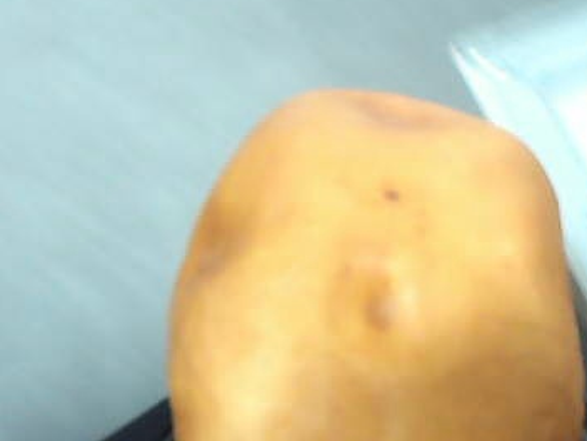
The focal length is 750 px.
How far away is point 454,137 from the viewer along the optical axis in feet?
0.338

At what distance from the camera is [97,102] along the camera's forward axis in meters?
0.318

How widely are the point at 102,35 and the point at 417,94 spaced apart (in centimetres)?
13.3

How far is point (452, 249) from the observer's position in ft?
0.290

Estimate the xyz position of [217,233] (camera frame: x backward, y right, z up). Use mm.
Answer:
(-102, -10, -2)

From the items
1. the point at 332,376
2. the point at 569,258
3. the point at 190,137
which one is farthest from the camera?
the point at 190,137

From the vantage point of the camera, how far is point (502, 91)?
264 millimetres

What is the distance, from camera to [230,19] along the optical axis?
324 mm

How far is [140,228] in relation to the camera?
11.71 inches

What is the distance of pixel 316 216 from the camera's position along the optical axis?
0.091 metres

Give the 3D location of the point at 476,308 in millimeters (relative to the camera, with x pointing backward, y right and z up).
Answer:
(-86, 21, -10)

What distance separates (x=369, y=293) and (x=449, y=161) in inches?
0.95

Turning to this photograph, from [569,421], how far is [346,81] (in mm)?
230

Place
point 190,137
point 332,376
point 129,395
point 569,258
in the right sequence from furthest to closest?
1. point 190,137
2. point 129,395
3. point 569,258
4. point 332,376

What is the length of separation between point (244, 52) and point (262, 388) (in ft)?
0.825

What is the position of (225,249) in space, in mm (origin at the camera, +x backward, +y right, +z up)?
(-97, -8, -4)

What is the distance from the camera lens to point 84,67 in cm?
32.4

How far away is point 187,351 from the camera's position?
0.310 ft

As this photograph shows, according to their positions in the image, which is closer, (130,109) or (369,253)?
(369,253)

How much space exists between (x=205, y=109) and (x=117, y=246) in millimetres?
65

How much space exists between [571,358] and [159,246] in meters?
0.217

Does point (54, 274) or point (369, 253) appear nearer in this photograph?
point (369, 253)

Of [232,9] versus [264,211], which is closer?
[264,211]
